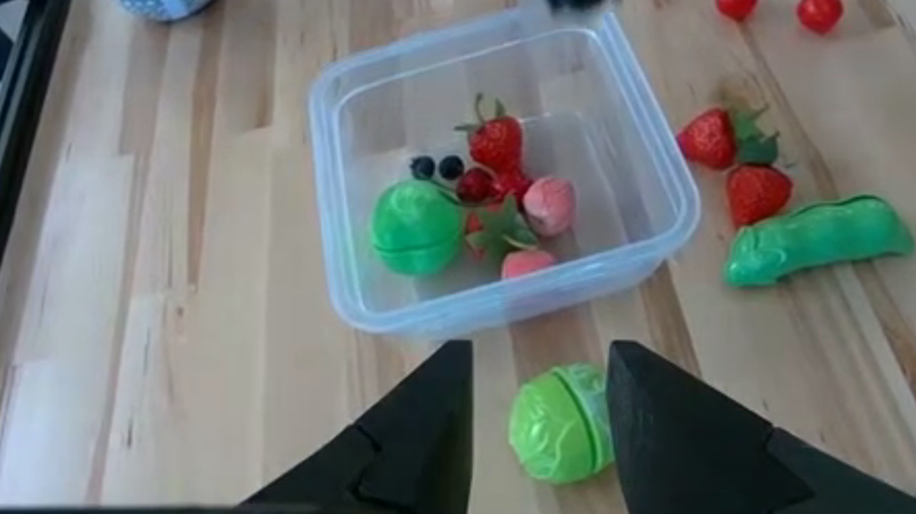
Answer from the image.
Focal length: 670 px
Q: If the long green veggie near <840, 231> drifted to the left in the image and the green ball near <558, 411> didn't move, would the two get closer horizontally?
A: yes
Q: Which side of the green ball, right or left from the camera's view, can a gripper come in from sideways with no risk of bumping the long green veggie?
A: left
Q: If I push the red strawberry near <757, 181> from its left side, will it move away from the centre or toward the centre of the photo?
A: away from the centre
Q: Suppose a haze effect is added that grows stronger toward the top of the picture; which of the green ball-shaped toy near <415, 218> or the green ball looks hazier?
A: the green ball-shaped toy
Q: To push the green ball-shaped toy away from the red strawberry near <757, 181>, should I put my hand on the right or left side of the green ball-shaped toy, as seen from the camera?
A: right
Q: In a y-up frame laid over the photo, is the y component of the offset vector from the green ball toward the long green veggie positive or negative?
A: positive
